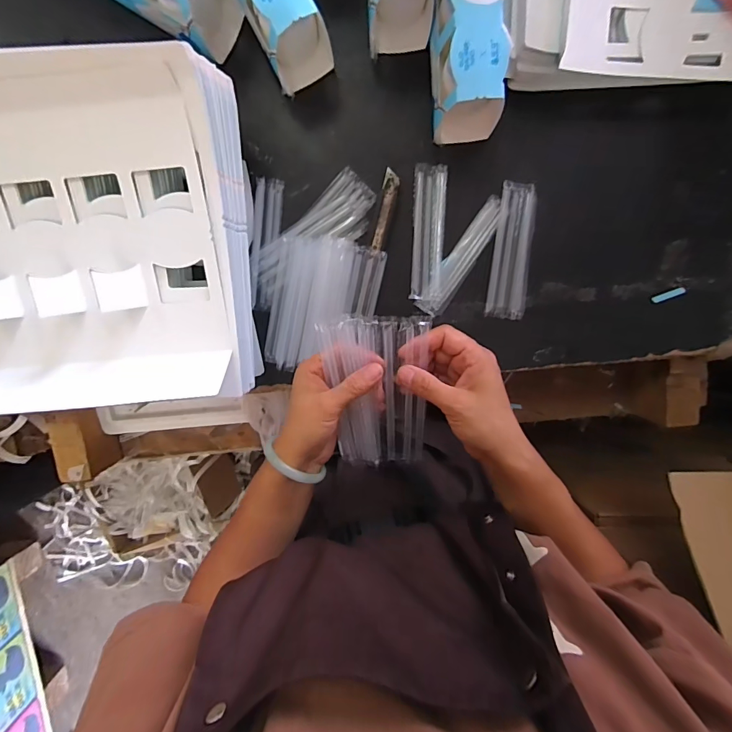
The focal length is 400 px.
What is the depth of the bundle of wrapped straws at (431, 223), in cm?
48.1
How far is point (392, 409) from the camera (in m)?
0.357
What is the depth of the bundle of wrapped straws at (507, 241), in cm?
48.4
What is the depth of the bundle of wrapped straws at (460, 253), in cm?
48.5
